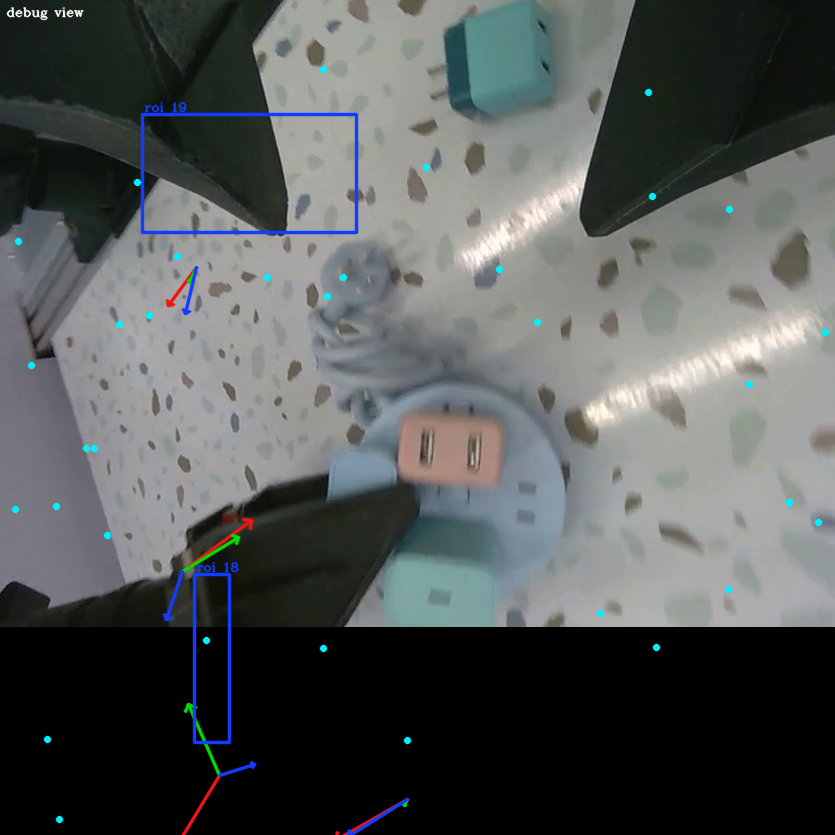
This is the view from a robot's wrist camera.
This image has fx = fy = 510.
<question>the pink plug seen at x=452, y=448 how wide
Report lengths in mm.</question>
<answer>26 mm.</answer>
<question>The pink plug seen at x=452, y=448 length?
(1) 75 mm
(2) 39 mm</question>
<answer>2</answer>
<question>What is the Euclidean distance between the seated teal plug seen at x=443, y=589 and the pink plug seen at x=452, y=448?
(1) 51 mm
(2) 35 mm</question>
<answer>1</answer>
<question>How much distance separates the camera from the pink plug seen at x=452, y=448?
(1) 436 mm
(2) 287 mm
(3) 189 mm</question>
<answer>3</answer>
